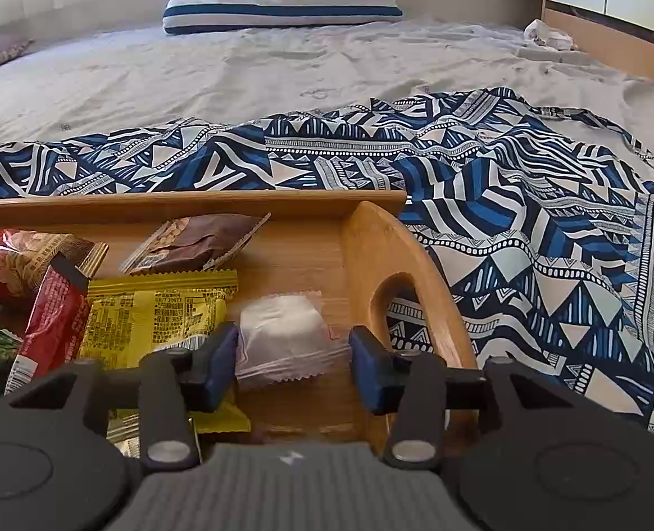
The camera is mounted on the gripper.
1. Depth estimate for the white sachet located at [285, 342], please. Use cm. Return JSON.
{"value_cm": 13.7}
2. Depth estimate for the yellow pack located at [155, 317], please. Use cm. Return JSON.
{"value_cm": 16.6}
3. Depth estimate for the spot at pixel [413, 177], please. Use cm. Return JSON.
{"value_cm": 30.7}
4. Depth estimate for the spot at pixel [9, 215], please. Use cm. Return JSON.
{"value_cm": 23.3}
5. Depth estimate for the spot at pixel [223, 238], please. Use cm. Return JSON.
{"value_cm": 20.5}
